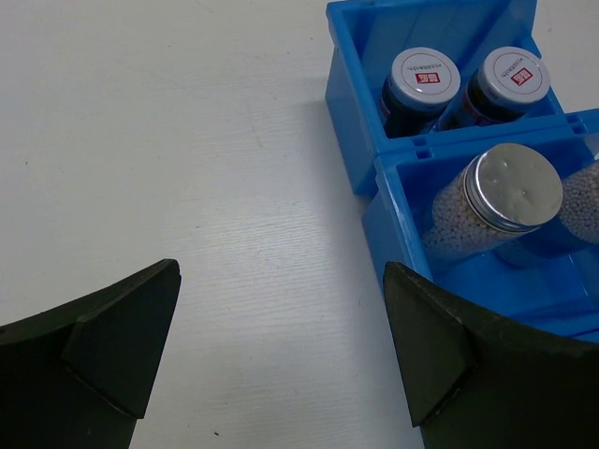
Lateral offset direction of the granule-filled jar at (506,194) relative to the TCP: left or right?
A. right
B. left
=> A
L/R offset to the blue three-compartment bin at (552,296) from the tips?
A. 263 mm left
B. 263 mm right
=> B
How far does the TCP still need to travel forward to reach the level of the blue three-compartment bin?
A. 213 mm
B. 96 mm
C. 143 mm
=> B
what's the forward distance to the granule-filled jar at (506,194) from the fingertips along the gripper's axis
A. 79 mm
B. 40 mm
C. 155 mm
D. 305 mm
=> A
